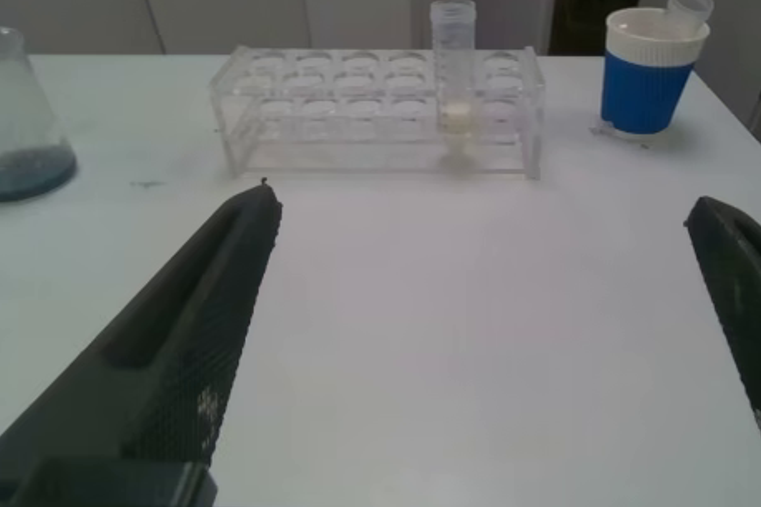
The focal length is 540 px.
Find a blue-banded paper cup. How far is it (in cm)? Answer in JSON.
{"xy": [650, 55], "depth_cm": 40.5}
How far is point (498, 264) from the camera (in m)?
0.34
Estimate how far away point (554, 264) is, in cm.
34.0
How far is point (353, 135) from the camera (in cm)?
42.9
